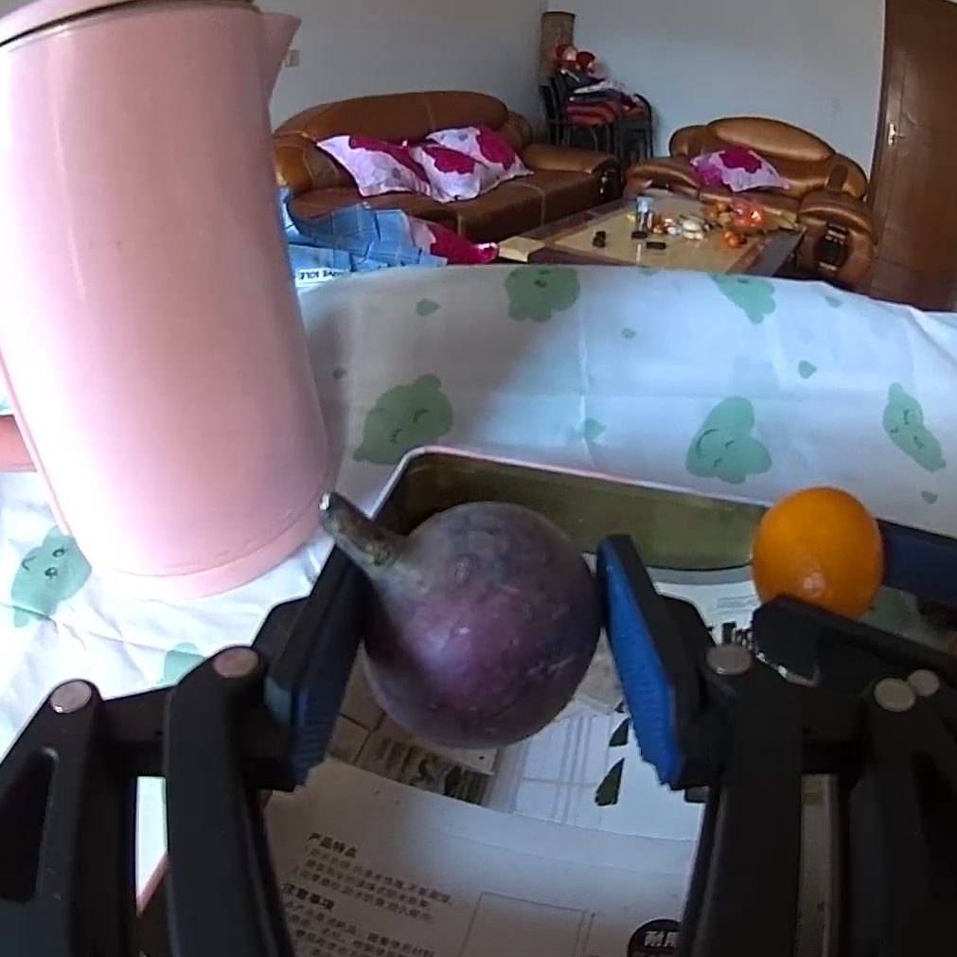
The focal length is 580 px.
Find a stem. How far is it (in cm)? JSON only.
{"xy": [363, 533], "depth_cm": 10.3}
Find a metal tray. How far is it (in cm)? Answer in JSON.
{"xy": [576, 489], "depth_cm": 21.1}
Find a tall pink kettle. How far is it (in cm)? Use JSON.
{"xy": [130, 286], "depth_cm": 15.9}
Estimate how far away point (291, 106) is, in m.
2.39
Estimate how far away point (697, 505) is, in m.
0.20
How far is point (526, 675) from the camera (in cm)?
9.0
